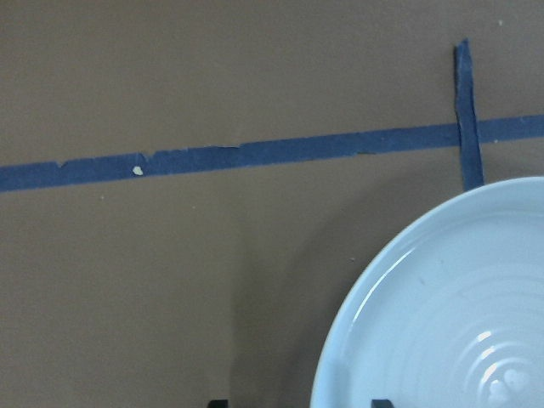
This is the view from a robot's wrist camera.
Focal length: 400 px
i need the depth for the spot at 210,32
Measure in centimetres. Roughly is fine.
About 16 cm.

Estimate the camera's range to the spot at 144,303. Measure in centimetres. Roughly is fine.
About 16 cm.

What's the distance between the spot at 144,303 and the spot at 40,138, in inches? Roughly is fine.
About 3 in.

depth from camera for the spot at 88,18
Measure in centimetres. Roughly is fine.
About 15 cm.

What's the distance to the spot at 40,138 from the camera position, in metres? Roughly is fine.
About 0.15 m.

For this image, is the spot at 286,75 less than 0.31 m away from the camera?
Yes.

